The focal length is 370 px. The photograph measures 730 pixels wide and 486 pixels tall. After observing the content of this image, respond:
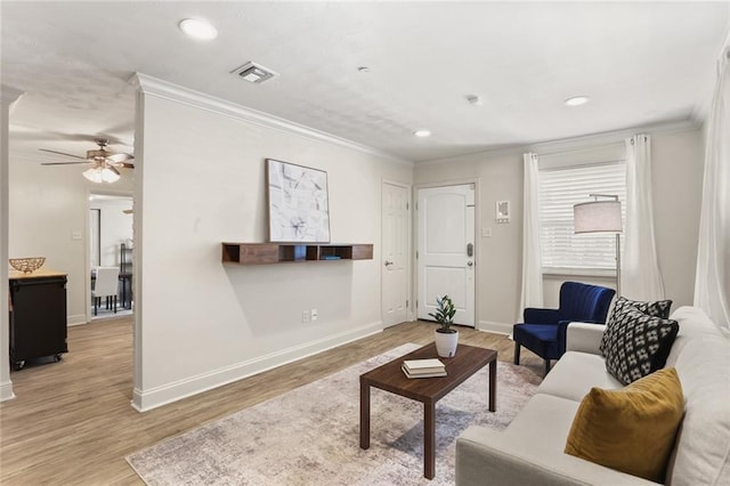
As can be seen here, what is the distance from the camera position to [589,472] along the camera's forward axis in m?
1.01

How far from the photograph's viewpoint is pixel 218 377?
3213mm

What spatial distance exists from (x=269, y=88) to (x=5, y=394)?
318cm

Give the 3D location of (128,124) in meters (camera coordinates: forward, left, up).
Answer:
(3.84, 2.45, 1.22)

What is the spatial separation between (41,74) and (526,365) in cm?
468

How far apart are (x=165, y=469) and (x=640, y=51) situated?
12.4ft

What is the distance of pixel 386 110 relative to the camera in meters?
3.46

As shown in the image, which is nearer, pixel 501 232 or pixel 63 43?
pixel 63 43

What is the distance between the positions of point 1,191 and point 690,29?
4.82 meters

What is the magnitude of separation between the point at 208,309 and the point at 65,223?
3861 millimetres

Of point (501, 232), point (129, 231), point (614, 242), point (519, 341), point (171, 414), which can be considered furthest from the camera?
point (129, 231)

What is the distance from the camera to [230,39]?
223 cm

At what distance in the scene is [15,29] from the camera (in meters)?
2.09

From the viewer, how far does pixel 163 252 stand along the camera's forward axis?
2.87 metres

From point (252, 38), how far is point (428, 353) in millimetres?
2323

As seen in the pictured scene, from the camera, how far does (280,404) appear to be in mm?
2795

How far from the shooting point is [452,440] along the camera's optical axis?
2.29 meters

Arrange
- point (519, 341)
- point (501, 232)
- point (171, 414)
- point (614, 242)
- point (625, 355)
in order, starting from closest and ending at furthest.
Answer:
point (625, 355) → point (171, 414) → point (519, 341) → point (614, 242) → point (501, 232)

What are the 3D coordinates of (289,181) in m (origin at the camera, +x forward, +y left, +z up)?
(3.81, 0.78, 0.63)

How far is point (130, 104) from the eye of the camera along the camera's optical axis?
3.28 meters

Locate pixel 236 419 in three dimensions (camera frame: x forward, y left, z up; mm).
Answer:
(2562, 885, -1216)

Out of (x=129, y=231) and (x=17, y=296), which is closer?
(x=17, y=296)

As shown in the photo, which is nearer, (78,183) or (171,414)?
(171,414)
